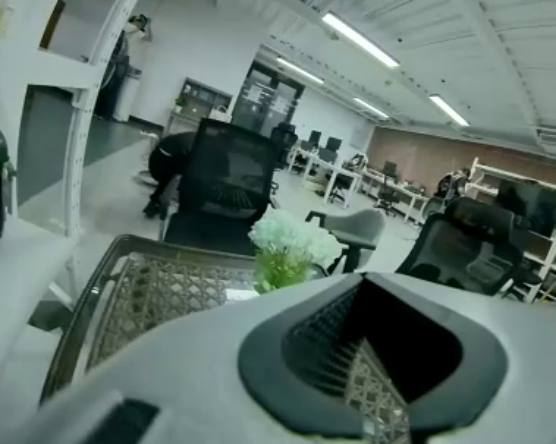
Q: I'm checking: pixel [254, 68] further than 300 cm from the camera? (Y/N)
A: Y.
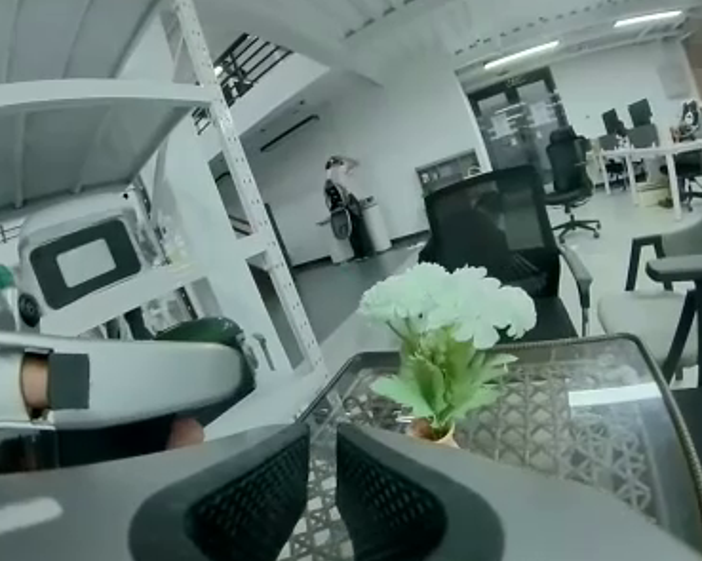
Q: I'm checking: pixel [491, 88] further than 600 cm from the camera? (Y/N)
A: N.
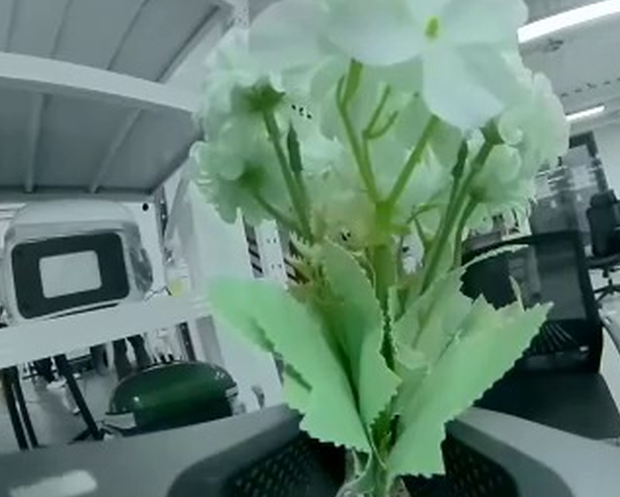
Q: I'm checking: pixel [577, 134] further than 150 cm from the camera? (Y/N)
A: Y.
